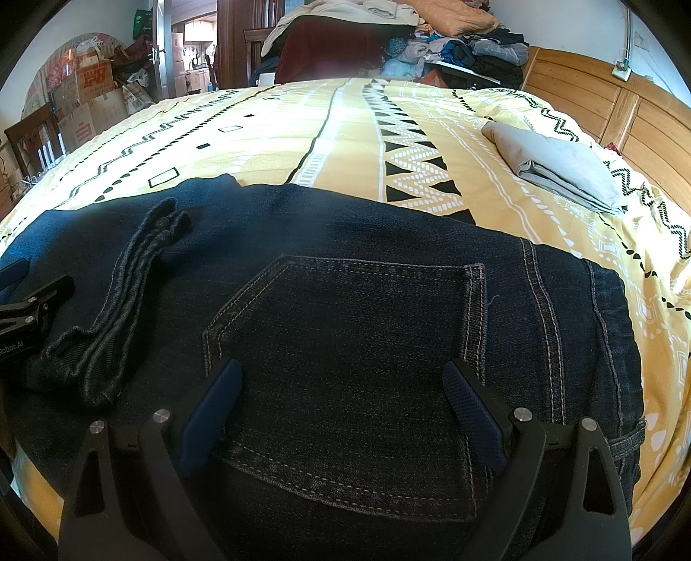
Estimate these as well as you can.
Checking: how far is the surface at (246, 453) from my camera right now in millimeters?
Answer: 75 mm.
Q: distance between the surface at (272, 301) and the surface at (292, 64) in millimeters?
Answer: 1628 mm.
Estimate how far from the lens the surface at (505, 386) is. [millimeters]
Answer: 93 mm.
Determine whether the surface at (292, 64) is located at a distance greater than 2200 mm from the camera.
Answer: No.
